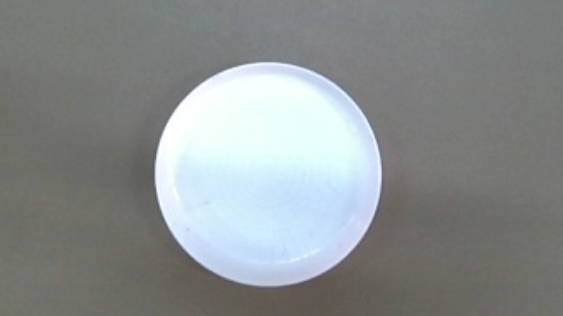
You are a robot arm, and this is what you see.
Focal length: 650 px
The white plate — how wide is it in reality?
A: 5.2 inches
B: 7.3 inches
B
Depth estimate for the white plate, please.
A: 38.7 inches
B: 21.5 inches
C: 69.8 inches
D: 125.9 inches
B
